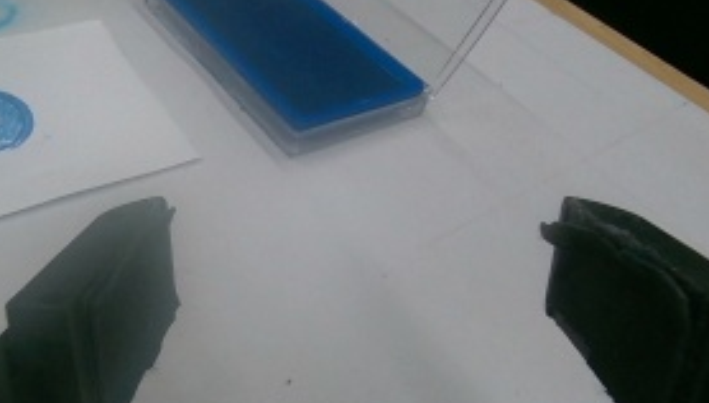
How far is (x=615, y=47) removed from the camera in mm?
484

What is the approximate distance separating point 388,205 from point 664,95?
0.26 m

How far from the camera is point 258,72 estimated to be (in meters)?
0.25

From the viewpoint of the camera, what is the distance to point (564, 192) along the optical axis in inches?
11.04

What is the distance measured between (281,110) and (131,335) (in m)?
0.17

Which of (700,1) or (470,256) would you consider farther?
(700,1)

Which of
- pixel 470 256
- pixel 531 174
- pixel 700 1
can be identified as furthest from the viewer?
pixel 700 1

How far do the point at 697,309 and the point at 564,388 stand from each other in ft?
0.45

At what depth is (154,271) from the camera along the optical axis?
0.08 m

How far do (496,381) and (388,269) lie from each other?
54mm

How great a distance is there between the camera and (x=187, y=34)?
271 millimetres

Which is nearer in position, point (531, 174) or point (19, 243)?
point (19, 243)

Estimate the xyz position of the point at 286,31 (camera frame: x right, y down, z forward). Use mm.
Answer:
(-35, -87, 286)

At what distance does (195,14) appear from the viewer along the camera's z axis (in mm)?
273

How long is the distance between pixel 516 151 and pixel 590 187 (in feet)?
0.13

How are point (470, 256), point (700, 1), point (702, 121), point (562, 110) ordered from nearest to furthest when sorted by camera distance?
point (470, 256), point (562, 110), point (702, 121), point (700, 1)

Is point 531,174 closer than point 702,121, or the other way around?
point 531,174

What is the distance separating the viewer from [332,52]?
283 millimetres

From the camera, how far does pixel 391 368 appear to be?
180 mm

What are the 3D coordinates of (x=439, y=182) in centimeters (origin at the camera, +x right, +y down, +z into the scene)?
(3.8, -0.9, 25.7)

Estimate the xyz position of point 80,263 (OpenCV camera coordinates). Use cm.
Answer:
(-3.6, 0.8, 7.0)

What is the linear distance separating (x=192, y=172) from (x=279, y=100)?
5.1 cm

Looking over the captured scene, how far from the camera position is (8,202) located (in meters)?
0.18
